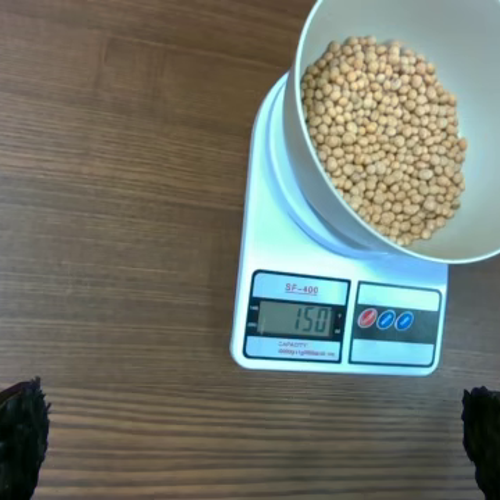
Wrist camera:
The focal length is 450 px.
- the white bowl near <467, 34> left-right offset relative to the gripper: right by 12.4 centimetres
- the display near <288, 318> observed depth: 28.6 centimetres
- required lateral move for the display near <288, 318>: right
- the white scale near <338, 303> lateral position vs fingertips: right by 4.6 centimetres
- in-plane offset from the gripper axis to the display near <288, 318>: right by 1.3 centimetres / down by 9.2 centimetres
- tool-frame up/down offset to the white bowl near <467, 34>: up by 7.1 centimetres
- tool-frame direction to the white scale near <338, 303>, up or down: down
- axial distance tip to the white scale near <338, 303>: 18.0 centimetres
